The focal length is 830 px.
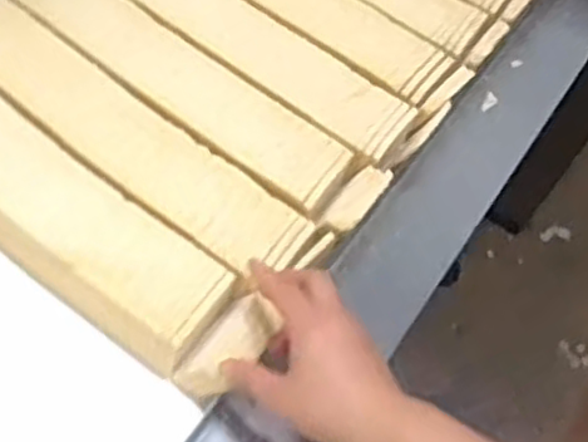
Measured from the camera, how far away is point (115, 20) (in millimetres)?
747

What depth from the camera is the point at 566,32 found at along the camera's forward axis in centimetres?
92.6

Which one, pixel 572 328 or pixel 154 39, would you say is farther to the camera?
pixel 572 328

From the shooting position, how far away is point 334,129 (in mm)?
727

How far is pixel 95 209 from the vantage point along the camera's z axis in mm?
637

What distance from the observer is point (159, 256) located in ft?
2.055

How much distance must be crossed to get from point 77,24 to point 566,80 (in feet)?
1.639

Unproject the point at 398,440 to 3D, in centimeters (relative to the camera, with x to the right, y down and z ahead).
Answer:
(6.3, 13.2, 50.1)

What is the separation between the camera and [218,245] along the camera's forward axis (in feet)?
2.097

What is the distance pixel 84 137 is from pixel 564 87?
50.1cm

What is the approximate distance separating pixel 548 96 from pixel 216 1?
35.3 cm

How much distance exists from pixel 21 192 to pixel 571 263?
146.2cm

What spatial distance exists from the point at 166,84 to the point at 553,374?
1263 mm

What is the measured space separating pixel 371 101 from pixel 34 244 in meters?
0.326

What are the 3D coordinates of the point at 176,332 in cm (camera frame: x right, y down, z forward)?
(-8.5, 8.0, 59.2)

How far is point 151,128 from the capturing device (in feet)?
2.248

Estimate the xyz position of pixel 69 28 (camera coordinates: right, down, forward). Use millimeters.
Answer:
(-201, -172, 736)

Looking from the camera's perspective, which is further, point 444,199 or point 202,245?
point 444,199

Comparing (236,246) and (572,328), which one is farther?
(572,328)

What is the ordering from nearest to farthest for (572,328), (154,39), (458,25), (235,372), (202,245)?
(235,372)
(202,245)
(154,39)
(458,25)
(572,328)

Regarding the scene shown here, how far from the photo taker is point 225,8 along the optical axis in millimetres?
783

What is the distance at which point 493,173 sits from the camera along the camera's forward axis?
791mm

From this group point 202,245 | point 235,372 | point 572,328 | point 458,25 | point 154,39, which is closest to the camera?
point 235,372
